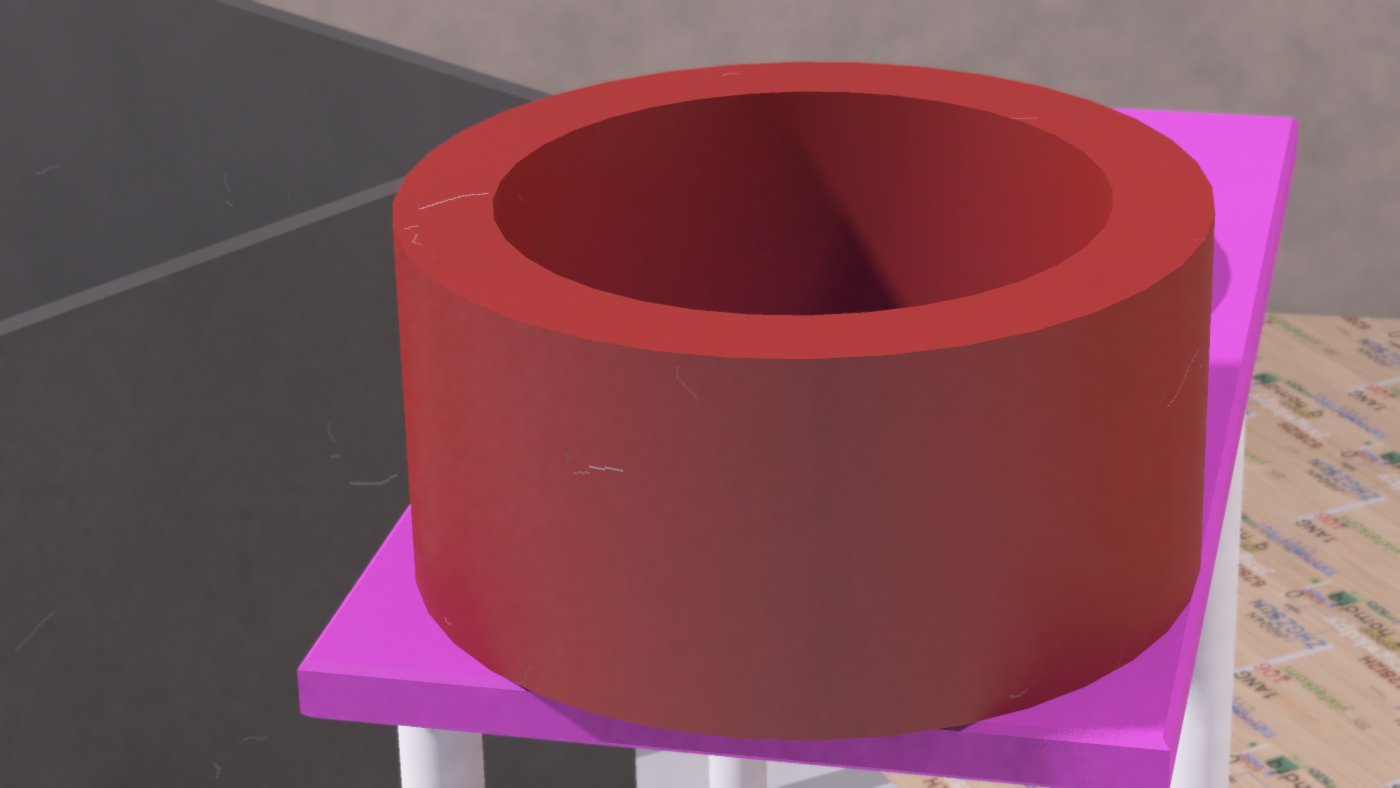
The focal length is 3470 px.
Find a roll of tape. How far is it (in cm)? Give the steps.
Location: (806, 444)
Endpoints: (404, 401), (1207, 401)
Apparent size = 1207 - 404 = 803 px
Real size ≈ 9.7 cm
Depth = focal length · real size / apparent size = 3470 · 9.7 / 803 = 41.9 cm
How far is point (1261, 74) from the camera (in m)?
3.129
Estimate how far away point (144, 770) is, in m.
0.740
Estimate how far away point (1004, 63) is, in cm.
316.9
